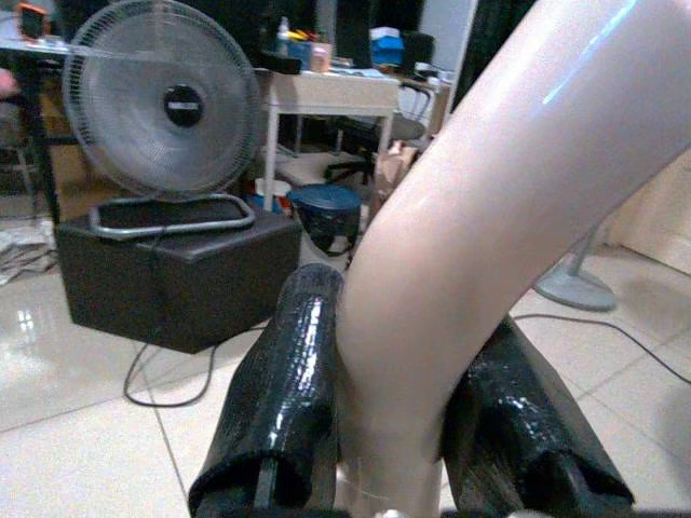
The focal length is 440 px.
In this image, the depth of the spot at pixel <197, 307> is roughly 990 mm.
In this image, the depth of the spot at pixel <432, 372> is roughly 61 mm.
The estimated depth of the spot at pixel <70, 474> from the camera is 786 mm.
